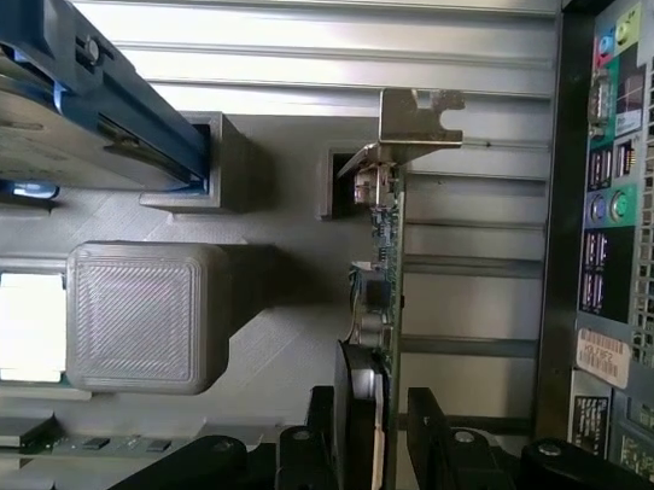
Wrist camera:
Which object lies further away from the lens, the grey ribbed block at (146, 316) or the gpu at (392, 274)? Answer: The gpu
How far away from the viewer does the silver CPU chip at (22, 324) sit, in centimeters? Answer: 21.5 cm
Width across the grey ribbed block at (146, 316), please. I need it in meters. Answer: 0.030 m
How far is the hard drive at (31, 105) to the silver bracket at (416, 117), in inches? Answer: 3.2 in
